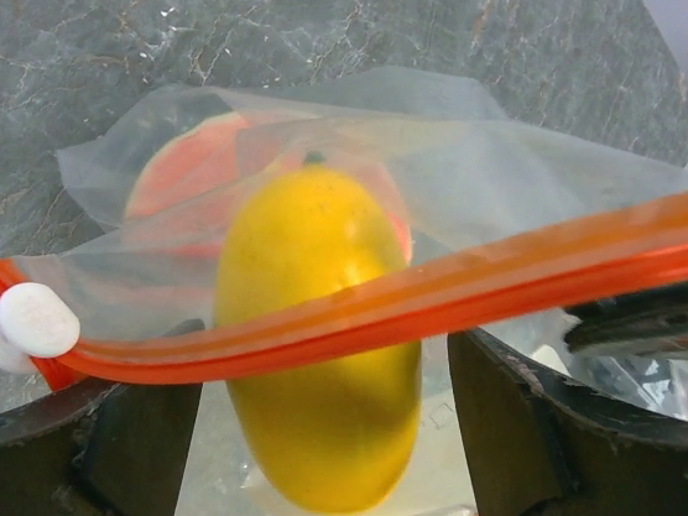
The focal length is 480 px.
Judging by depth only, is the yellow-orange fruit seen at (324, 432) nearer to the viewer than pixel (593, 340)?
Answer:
No.
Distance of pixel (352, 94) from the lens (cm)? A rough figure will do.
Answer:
36cm.
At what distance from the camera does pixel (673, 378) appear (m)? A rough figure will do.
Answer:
0.50m.
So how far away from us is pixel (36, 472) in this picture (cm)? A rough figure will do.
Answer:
6cm.
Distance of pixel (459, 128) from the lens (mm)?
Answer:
397mm.
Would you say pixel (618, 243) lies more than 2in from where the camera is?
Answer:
Yes.
